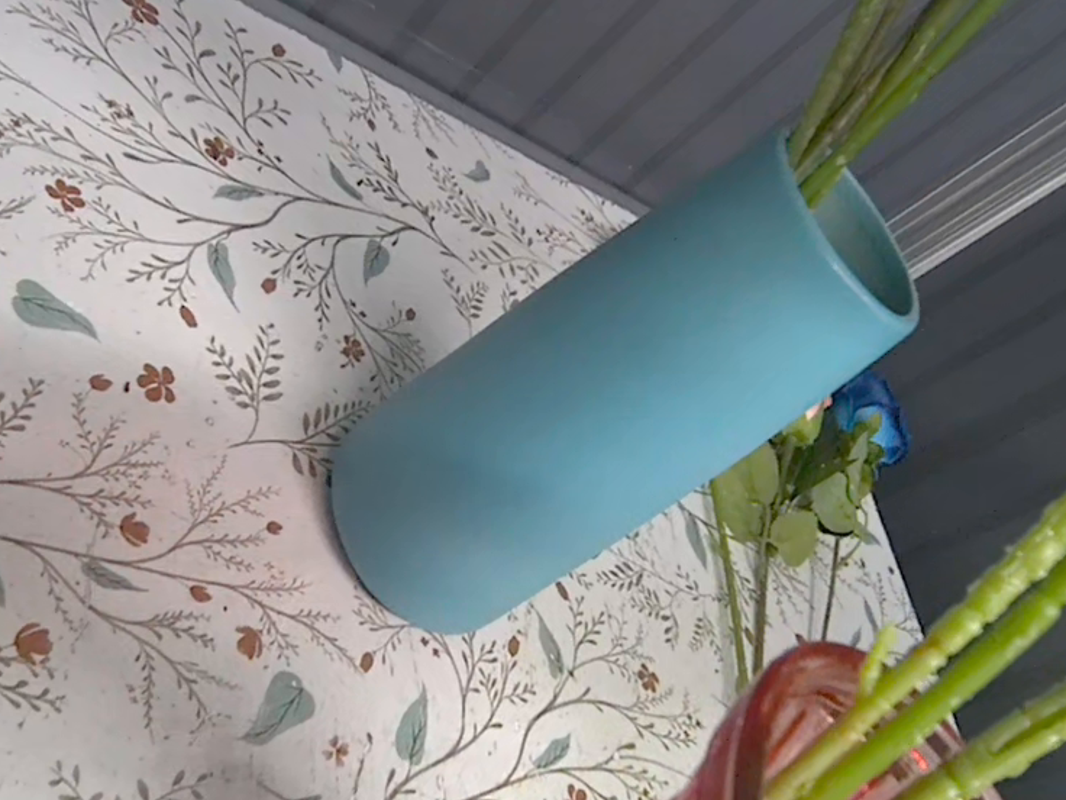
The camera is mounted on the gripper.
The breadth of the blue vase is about 3.2 inches.
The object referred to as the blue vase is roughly 8.7 inches long.
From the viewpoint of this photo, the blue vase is 12.2 inches away.
